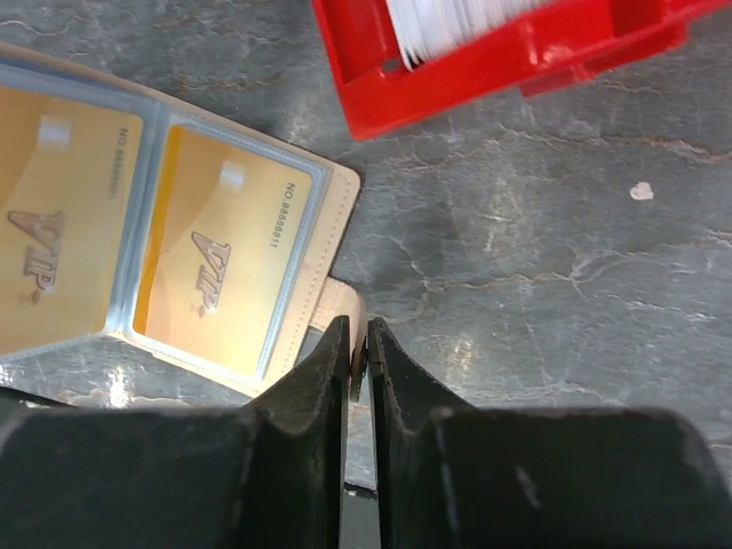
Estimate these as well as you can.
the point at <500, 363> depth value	0.17 metres
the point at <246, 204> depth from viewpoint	0.17 metres
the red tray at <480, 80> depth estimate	0.08 metres
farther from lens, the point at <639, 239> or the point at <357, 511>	the point at <357, 511>
